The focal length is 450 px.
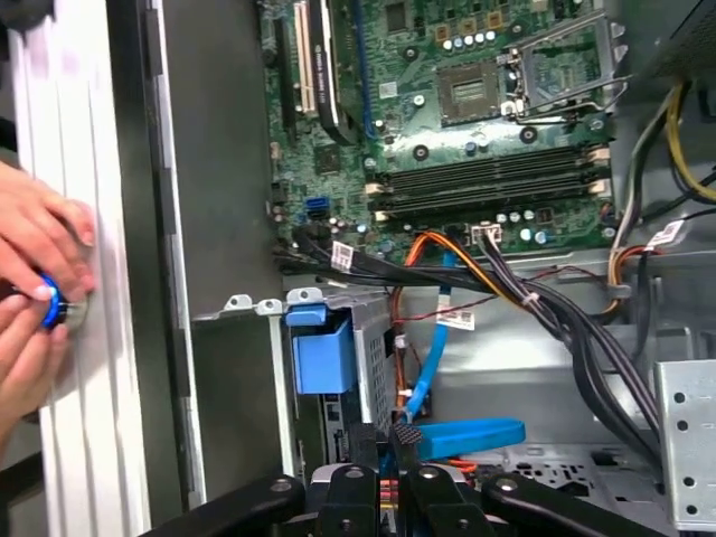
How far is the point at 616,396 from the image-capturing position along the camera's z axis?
255 mm

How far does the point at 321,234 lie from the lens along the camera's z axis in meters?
0.328

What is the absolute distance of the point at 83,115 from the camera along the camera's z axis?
0.437 m

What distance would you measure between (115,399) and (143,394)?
0.884 feet

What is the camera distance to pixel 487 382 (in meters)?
0.332

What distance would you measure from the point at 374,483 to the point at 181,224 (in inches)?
6.02

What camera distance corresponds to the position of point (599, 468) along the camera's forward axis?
11.32 inches

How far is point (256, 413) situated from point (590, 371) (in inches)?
8.09

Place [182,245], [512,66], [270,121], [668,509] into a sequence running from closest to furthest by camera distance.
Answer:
[668,509], [182,245], [512,66], [270,121]

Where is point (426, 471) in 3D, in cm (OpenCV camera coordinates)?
(1.9, 5.4, 11.9)

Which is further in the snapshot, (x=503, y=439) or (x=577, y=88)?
(x=577, y=88)

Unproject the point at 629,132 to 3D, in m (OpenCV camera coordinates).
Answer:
(0.186, -0.096, 0.298)

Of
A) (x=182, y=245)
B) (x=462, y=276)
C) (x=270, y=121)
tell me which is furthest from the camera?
(x=270, y=121)

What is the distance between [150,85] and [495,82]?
22.6 centimetres

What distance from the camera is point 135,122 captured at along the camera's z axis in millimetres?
206

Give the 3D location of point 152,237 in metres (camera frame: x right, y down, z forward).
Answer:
(-0.094, -0.017, 0.205)

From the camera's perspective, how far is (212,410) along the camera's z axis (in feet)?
0.815

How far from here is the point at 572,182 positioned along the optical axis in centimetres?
29.4

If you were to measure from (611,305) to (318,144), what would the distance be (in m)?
0.236

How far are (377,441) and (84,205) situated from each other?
1.361 ft

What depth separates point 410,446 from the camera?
143mm
